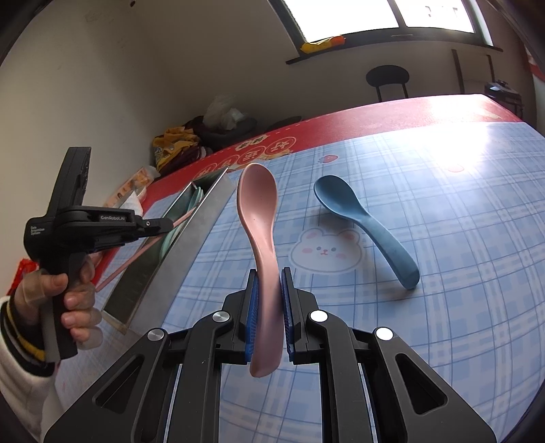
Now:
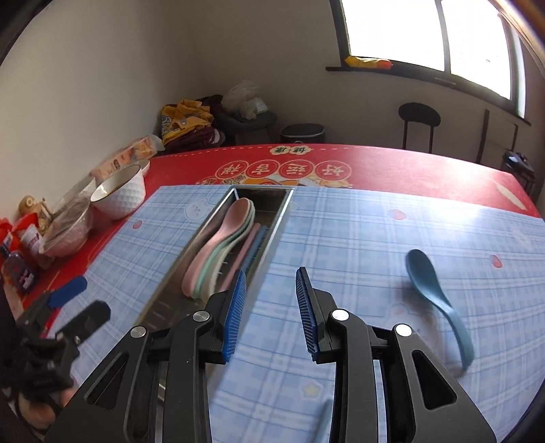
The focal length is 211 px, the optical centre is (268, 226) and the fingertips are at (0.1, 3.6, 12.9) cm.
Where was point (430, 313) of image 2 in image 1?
[351, 230]
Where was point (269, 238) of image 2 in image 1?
[199, 206]
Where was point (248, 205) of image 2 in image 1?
[198, 192]
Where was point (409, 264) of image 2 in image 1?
[321, 190]
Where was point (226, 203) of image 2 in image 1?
[186, 196]
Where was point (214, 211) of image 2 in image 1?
[173, 203]
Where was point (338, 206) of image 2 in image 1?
[275, 170]
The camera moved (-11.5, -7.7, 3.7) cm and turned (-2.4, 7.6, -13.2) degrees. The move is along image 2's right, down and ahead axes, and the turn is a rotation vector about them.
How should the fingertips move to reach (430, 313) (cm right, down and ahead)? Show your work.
Match in image 1: (351, 230)
Lens distortion: too large to triangulate
Depth by eye ≈ 15.2 cm
Right of the camera ≈ 16.3 cm
Down from the camera ≈ 8.7 cm
Offset = (right, down, depth) − fingertips = (16.3, 8.7, 15.2) − (0.1, 3.6, 12.9) = (16.2, 5.1, 2.3) cm
Between the fingers? no
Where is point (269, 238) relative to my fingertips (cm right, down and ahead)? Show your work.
Match in image 1: (199, 206)
Lens distortion: small
With the camera's turn undone = (199, 206) rotated by (2.4, -7.6, 13.2) degrees = (174, 176)
Shift in x = 174 − 269 = -95 px
Pixels from centre = 174 − 268 = -94 px
Depth = (focal length × move right − pixels from centre × move ahead) / shift = (211 × (-11.5) − (-94) × 3.7) / (-95) = (-2426.5 − (-347.8)) / (-95) = -2078.7 / (-95) = 21.9 cm
Right of the camera = (x − centre x) × depth / focal length = (269 − 268) × 21.9 / 211 = 0.1 cm
Down from the camera = (y − centre y) × depth / focal length = (238 − 226) × 21.9 / 211 = 1.2 cm
Offset = (right, down, depth) − fingertips = (0.1, 1.2, 21.9) − (0.1, 3.6, 12.9) = (0.0, -2.4, 9.0) cm
Between the fingers? no
